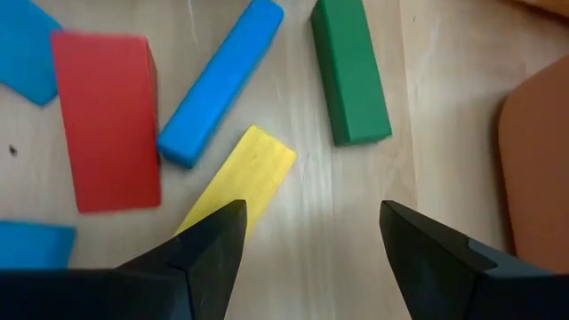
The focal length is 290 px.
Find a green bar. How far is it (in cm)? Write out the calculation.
Location: (350, 72)
Opposite edges: (321, 76), (377, 65)
Apparent size = sqrt((377 - 321)^2 + (76 - 65)^2) = 57 px
Physical size: about 2.7 cm
Depth = focal length * physical size / apparent size = 290 * 2.7 / 57 = 13.7 cm
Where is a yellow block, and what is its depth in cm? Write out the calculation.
Location: (240, 173)
Opposite edges: (212, 178), (262, 213)
Apparent size = sqrt((262 - 212)^2 + (213 - 178)^2) = 61 px
Physical size: about 2.3 cm
Depth = focal length * physical size / apparent size = 290 * 2.3 / 61 = 10.9 cm
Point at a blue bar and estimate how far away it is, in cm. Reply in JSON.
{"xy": [222, 80], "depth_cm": 10.8}
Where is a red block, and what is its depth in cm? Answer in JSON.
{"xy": [106, 120], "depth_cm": 10.1}
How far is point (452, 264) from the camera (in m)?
0.066
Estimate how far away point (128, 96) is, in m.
0.102
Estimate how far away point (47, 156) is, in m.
0.109
